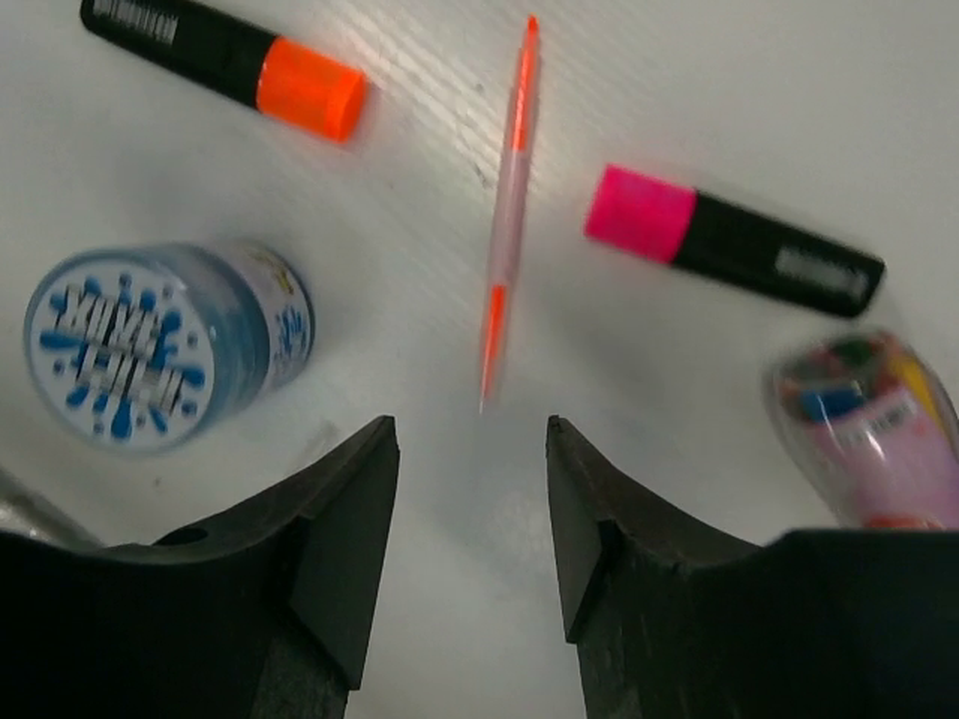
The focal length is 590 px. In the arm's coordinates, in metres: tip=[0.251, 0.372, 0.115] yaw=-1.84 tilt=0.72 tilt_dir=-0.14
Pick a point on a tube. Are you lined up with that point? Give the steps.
Tube: at (877, 427)
Going straight down, the gripper lands at: (504, 368)
Gap right in the image ≈ 0.121 m
Gap up in the image ≈ -0.008 m
Image right, in the arm's axes = (cos(yaw), sin(yaw)) = (cos(-1.84), sin(-1.84)) = (-0.266, -0.964)
Image up, in the arm's axes = (-sin(yaw), cos(yaw)) = (0.964, -0.266)
Move = gap right × image right + gap up × image up = 0.121 × (-0.266, -0.964) + (-0.008) × (0.964, -0.266) = (-0.040, -0.115) m
Goal = tip + move = (0.251, 0.372) + (-0.040, -0.115) = (0.211, 0.257) m
Length of the move = √((-0.040)² + (-0.115)²) = 0.122 m
Lined up (within 0.02 m)? 0.122 ≥ 0.02, so no
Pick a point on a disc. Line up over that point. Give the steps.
Disc: at (158, 345)
Going straight down, the gripper lands at: (504, 368)
Gap right in the image ≈ -0.094 m
Gap up in the image ≈ 0.019 m
Image right, in the arm's axes = (cos(yaw), sin(yaw)) = (cos(-1.84), sin(-1.84)) = (-0.266, -0.964)
Image up, in the arm's axes = (-sin(yaw), cos(yaw)) = (0.964, -0.266)
Move = gap right × image right + gap up × image up = -0.094 × (-0.266, -0.964) + 0.019 × (0.964, -0.266) = (0.043, 0.086) m
Goal = tip + move = (0.251, 0.372) + (0.043, 0.086) = (0.294, 0.458) m
Length of the move = √(0.043² + 0.086²) = 0.096 m
Lined up to begin with (within 0.02 m)? 0.096 ≥ 0.02, so no
